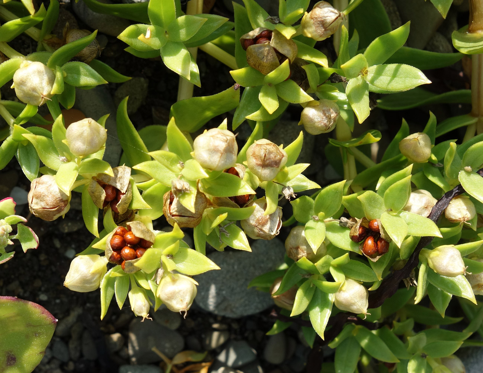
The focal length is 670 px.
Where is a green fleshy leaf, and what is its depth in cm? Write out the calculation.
Pixel: (394, 77)
Edge pixels: (365, 78), (430, 80)
Apparent size = √((430 − 365)² + (80 − 78)²) = 65 px
Real size ≈ 1.4 cm
Depth = focal length × real size ÷ apparent size = 670 × 1.4 ÷ 65 = 14.4 cm
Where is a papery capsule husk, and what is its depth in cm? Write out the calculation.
Pixel: (269, 51)
Edge pixels: (246, 52), (297, 48)
Apparent size = √((297 − 246)² + (52 − 48)²) = 51 px
Real size ≈ 1.0 cm
Depth = focal length × real size ÷ apparent size = 670 × 1.0 ÷ 51 = 13.1 cm
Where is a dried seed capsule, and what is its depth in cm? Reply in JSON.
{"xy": [34, 83], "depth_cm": 13.3}
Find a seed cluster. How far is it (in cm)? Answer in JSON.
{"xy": [127, 246], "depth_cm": 13.1}
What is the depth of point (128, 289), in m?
0.138
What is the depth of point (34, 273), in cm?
18.8
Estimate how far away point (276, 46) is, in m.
0.136
